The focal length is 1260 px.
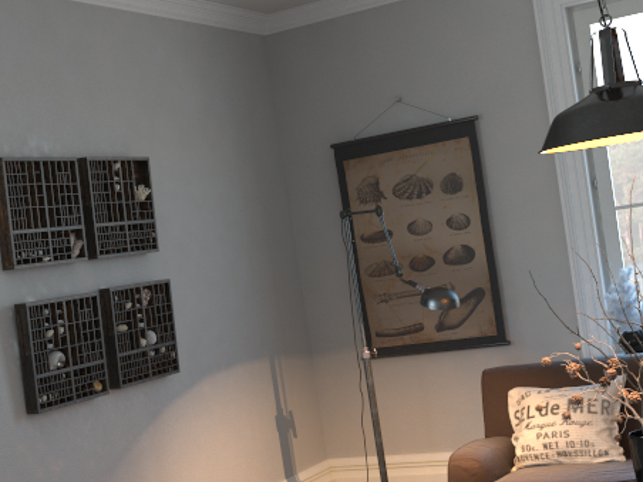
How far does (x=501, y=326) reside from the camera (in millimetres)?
6320

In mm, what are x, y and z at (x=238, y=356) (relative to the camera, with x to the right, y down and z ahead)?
(-402, 557, 6074)

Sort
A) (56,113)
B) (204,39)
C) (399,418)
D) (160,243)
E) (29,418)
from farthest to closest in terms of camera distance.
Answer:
(399,418) > (204,39) > (160,243) > (56,113) > (29,418)

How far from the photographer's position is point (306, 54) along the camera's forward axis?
672 centimetres

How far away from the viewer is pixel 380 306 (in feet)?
21.6

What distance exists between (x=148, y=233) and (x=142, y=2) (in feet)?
3.54

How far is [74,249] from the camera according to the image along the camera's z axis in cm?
492

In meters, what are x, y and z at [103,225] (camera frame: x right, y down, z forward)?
(-0.89, -0.07, 5.09)

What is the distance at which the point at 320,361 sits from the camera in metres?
6.78

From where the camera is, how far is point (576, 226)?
6161 mm

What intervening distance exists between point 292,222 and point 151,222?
1.49 metres

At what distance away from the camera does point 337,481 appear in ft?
22.1

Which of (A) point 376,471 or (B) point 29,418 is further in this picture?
(A) point 376,471

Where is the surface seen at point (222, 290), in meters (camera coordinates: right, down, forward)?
(-0.47, 0.24, 6.03)

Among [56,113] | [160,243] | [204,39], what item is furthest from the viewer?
[204,39]

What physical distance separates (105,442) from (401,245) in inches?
83.7

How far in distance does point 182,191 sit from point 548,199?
177cm

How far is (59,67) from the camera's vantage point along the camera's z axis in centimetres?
508

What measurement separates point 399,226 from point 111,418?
2.07 m

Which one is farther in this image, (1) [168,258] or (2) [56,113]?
(1) [168,258]

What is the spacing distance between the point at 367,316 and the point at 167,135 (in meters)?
1.54

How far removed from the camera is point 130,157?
5322 millimetres
